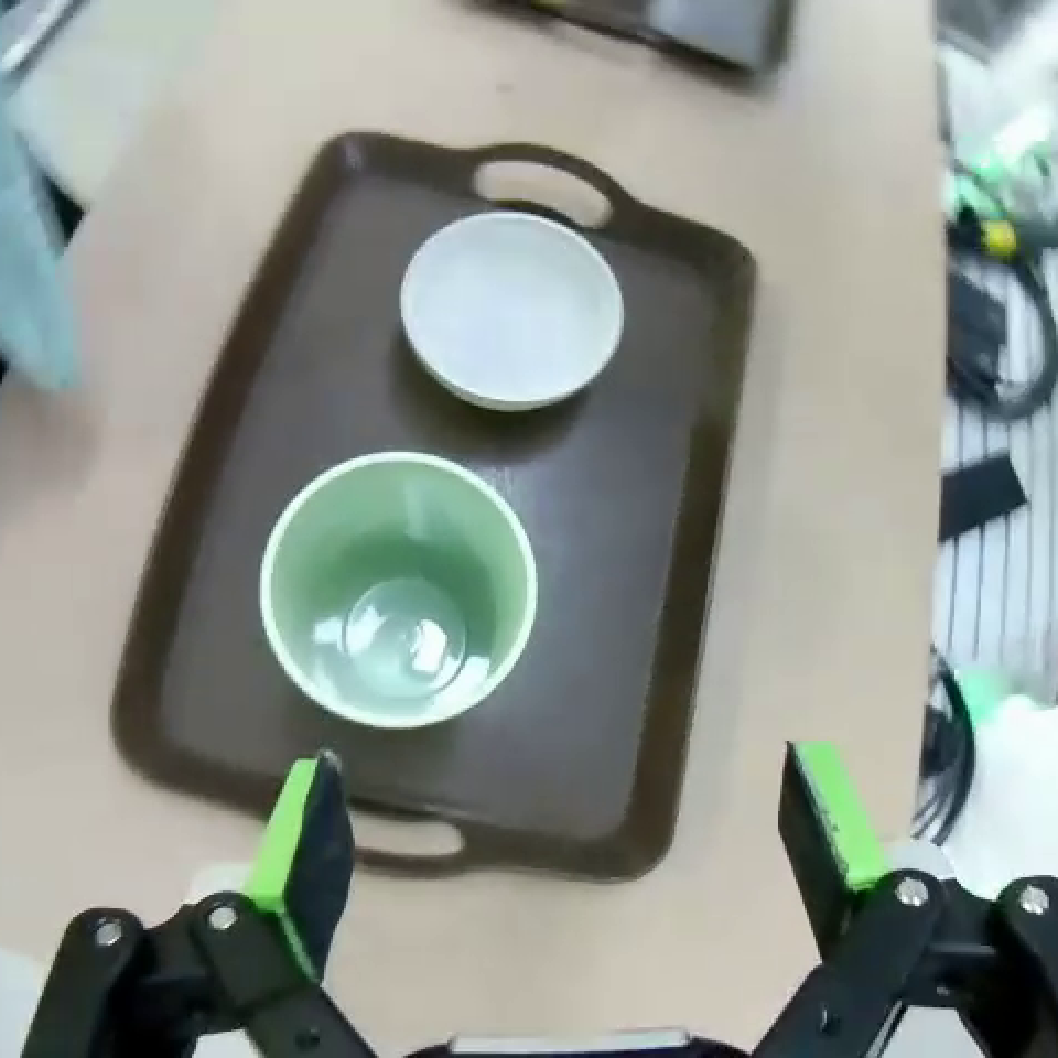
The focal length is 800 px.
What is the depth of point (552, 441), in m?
0.443
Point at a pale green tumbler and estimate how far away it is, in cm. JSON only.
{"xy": [400, 585], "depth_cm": 39.6}
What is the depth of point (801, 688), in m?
0.452
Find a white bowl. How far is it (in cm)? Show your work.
Pixel: (512, 303)
Edge pixels: (417, 356), (605, 262)
Apparent span = √((605 - 417)² + (356 - 262)²) = 210 px
Actual span ≈ 11.6 cm
Distance = focal length × actual span / apparent span = 800 × 11.6 / 210 = 44.2 cm
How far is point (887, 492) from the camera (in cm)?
50.0
